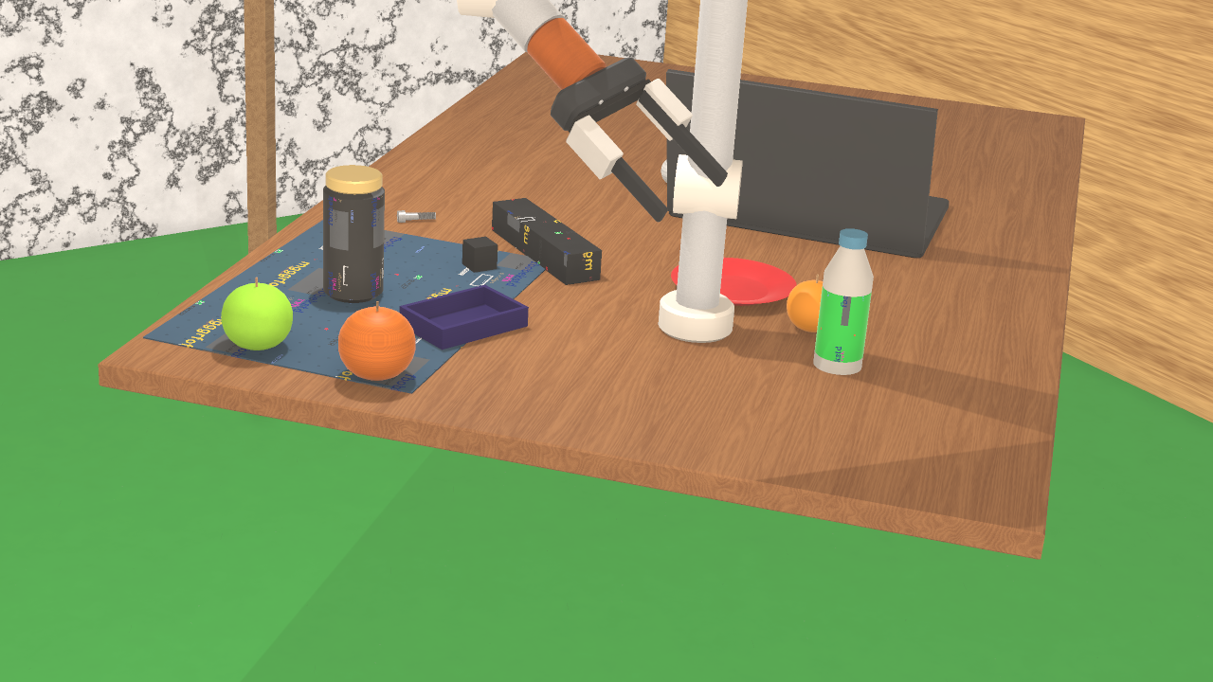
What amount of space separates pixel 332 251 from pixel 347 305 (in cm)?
6.5

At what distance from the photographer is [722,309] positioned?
2.021m

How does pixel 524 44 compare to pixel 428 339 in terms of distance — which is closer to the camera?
pixel 524 44

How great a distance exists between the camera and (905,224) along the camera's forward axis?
2.292 m

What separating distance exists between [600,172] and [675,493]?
201.4cm

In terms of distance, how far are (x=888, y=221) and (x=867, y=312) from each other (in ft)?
1.251

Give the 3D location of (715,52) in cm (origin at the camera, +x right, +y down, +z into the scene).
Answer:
(11.5, -30.6, 188.7)

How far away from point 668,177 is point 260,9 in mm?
1396

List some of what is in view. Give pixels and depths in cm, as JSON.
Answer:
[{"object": "laptop", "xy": [828, 166], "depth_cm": 227.7}, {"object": "bottle", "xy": [844, 307], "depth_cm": 192.8}]

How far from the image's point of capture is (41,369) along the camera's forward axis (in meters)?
3.955

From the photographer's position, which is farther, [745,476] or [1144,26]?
[1144,26]

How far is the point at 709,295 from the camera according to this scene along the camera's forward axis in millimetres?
2012

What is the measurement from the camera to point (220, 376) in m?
1.856

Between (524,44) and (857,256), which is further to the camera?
(857,256)

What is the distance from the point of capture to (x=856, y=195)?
7.513ft

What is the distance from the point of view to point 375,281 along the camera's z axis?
2054 millimetres

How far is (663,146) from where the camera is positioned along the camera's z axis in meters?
2.702

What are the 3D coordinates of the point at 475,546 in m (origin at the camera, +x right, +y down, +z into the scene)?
(-0.248, 0.388, 3.368)
